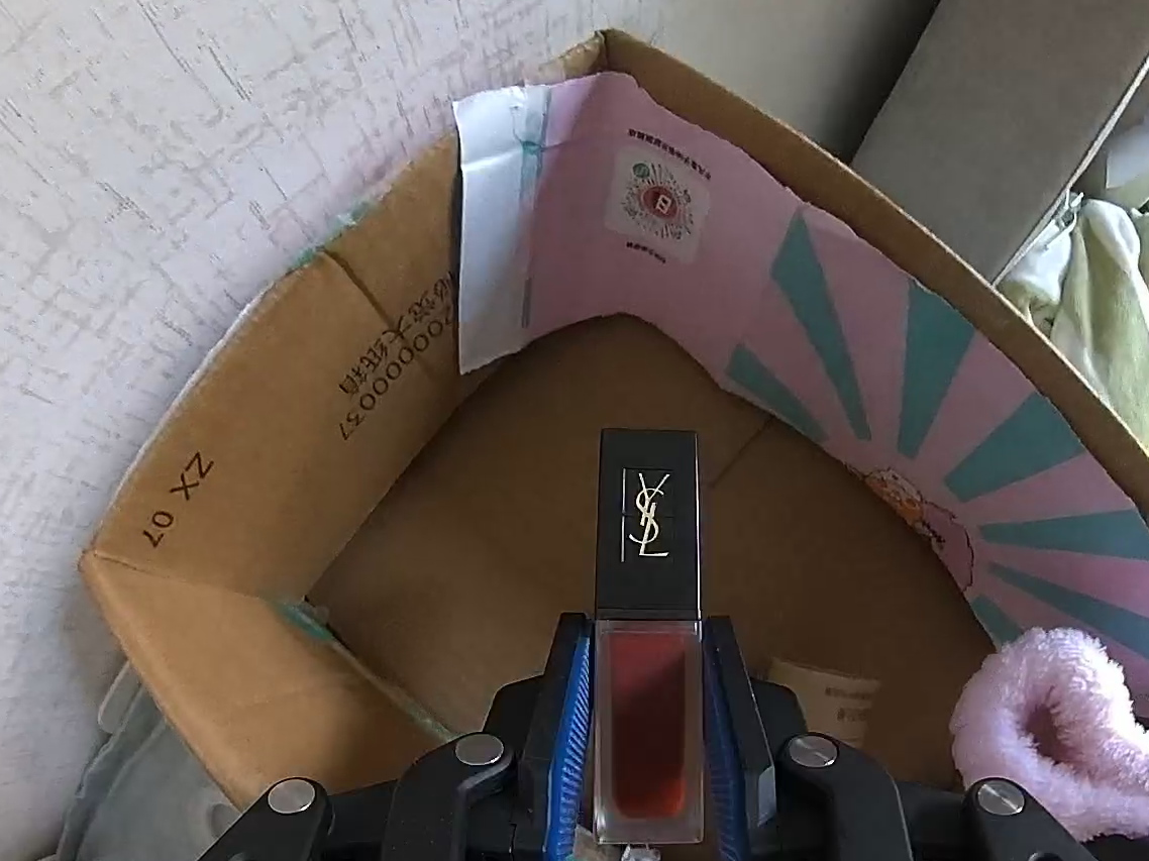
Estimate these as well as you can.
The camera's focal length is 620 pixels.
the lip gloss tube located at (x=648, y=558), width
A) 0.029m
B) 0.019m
B
